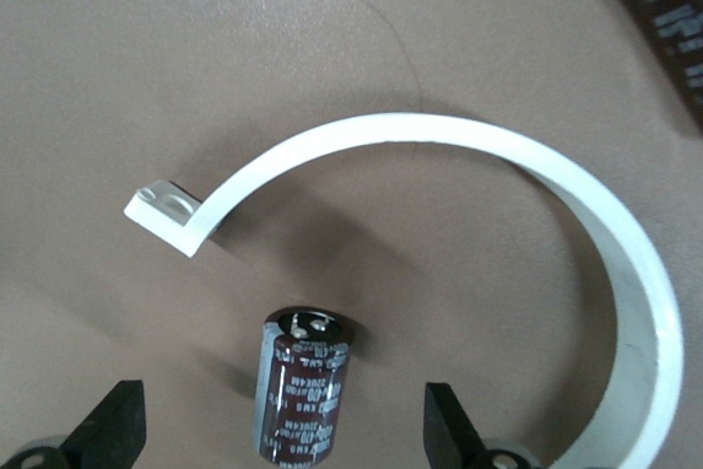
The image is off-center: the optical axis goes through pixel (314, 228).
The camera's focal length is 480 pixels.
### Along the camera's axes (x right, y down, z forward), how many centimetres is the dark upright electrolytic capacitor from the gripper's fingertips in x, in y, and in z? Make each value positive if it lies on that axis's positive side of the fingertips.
[0.7, -1.1, -1.4]

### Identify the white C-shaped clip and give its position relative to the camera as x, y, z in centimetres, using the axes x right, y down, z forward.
[3.5, -2.6, 12.7]

